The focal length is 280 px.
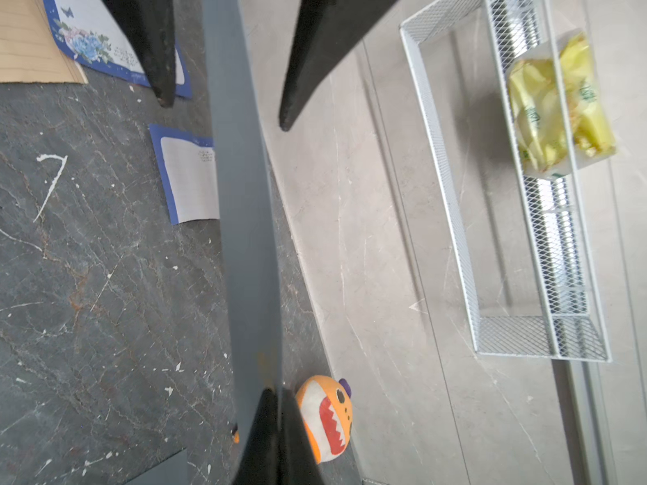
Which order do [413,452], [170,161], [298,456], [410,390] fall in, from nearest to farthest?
[298,456]
[170,161]
[410,390]
[413,452]

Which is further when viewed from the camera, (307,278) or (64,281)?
(307,278)

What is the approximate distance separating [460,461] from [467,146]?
581 millimetres

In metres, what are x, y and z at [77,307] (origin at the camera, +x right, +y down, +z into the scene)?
(-0.228, 0.057, 0.224)

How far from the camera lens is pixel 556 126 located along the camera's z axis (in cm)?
34.3

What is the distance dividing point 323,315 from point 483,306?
0.30 meters

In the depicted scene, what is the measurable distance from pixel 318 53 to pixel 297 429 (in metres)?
0.09

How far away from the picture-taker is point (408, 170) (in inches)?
20.11

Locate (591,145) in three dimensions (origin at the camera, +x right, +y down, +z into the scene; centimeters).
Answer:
(27.4, -9.4, 33.5)

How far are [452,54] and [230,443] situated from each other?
609mm

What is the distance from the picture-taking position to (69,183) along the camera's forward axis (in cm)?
23.4

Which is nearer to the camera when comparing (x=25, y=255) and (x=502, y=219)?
(x=25, y=255)

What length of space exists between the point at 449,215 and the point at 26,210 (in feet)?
1.50

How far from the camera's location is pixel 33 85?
0.721ft

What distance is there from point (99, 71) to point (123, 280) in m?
0.22

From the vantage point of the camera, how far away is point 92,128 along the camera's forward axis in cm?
26.0

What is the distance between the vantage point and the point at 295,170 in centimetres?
58.0

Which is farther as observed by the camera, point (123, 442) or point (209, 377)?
point (209, 377)

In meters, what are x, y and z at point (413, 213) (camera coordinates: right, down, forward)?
(0.155, -0.048, 0.524)

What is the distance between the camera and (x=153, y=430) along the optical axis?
0.875 feet

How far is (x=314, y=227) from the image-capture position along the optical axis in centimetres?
59.7

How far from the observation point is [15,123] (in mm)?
204

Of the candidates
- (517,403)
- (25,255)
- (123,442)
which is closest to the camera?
(25,255)
